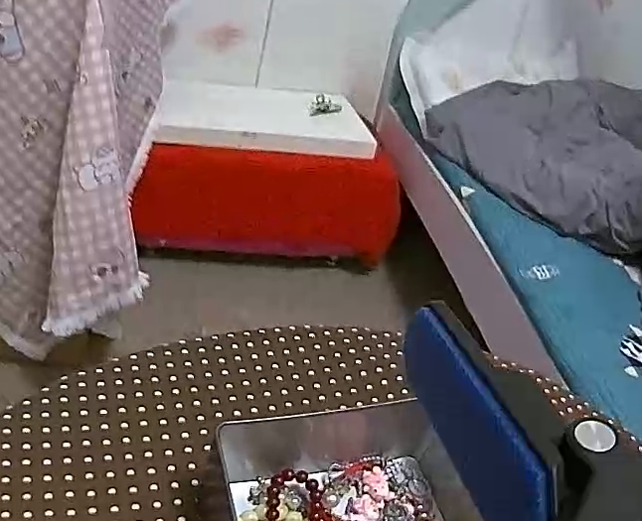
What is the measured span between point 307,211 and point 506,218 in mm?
508

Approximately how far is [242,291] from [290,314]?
13.8 cm

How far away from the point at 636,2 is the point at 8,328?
205.8 centimetres

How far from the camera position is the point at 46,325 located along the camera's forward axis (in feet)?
3.146

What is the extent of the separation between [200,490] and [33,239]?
2.467 ft

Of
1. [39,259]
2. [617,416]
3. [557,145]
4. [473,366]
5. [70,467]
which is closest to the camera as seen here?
[473,366]

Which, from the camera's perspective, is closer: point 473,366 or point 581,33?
point 473,366

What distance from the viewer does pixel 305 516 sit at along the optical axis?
0.330 m

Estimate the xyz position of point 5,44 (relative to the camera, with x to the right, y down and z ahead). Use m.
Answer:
(-0.456, -0.312, 0.772)

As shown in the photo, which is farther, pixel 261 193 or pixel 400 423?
pixel 261 193

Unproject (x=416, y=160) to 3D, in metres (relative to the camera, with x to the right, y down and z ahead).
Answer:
(0.249, -0.246, 1.550)

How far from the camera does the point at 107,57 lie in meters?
0.818

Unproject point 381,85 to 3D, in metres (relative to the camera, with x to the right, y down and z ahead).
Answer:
(0.187, -0.500, 1.749)

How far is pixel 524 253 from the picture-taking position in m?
1.169

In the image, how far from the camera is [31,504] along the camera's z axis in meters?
0.290

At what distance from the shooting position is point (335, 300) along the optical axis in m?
1.603

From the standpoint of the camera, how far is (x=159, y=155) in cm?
135.8

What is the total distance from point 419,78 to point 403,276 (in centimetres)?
54.8

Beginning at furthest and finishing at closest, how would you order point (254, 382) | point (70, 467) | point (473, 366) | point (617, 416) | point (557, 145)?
point (557, 145)
point (617, 416)
point (254, 382)
point (70, 467)
point (473, 366)

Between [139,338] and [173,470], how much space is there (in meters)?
1.042

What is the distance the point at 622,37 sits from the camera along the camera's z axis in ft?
5.971

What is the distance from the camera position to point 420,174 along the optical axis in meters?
1.525
